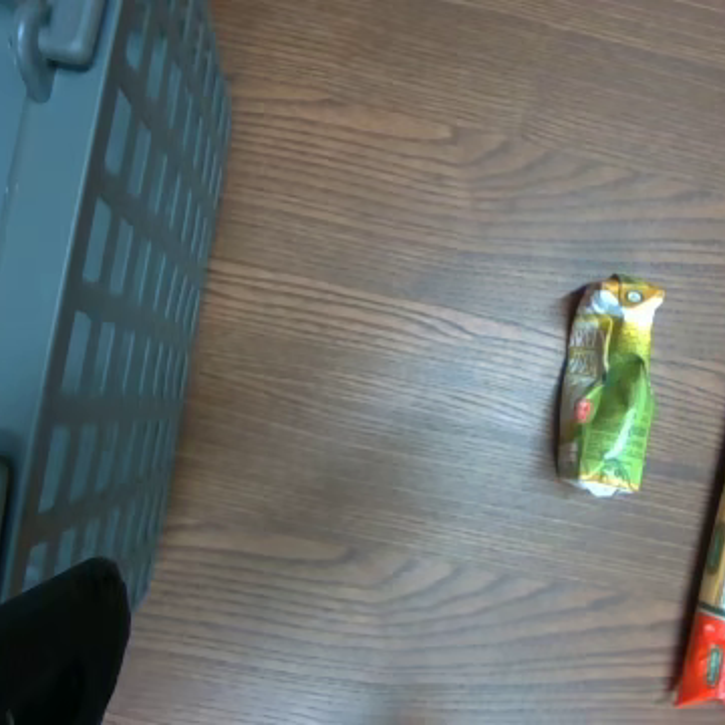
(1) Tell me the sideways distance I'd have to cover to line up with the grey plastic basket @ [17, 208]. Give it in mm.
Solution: 121 mm to the left
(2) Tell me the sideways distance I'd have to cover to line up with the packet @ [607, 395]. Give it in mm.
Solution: 88 mm to the right
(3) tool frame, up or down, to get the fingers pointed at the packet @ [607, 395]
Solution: down
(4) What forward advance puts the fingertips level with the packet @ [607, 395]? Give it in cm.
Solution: 27 cm
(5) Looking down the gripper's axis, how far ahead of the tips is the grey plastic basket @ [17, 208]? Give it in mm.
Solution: 107 mm
